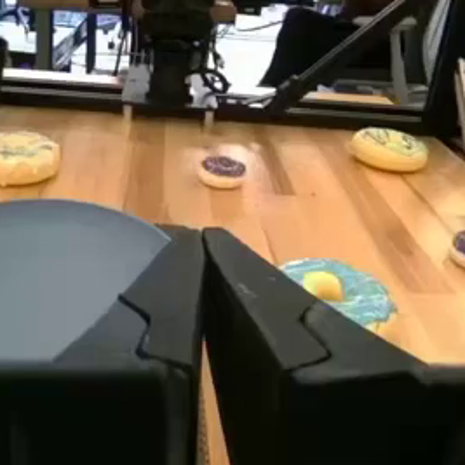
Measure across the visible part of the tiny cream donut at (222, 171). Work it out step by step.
Real size: about 4.8 cm
Edges: (197, 172), (244, 172)
Apparent size = 244 - 197 = 47 px
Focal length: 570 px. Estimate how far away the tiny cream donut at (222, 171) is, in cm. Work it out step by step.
Distance from the camera = focal length * real size / apparent size = 570 * 4.8 / 47 = 58.2 cm
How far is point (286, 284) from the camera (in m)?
0.08
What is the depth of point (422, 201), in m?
0.57
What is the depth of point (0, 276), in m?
0.39
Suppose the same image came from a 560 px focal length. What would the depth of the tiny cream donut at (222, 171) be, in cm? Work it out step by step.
Distance from the camera = focal length * real size / apparent size = 560 * 4.8 / 47 = 57.2 cm
